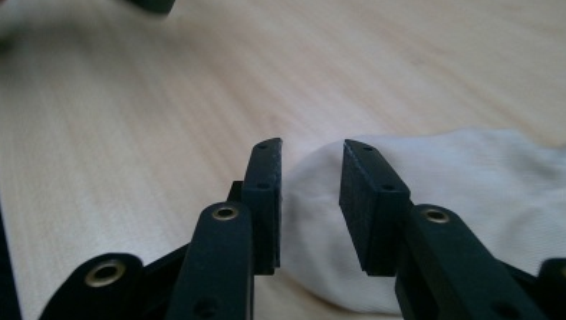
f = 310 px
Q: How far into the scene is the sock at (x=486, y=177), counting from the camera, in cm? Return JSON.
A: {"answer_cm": 15.7}
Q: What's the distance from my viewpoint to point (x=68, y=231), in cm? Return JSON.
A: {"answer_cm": 14.5}
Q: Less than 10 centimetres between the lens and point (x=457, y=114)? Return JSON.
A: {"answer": false}
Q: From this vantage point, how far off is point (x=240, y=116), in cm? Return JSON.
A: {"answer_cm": 18.2}
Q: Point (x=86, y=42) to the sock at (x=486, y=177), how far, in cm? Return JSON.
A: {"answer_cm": 27.1}
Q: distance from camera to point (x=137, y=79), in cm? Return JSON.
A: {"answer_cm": 20.2}
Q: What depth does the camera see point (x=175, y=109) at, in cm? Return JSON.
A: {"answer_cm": 18.6}
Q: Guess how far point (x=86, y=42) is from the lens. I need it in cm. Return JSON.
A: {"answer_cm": 22.4}
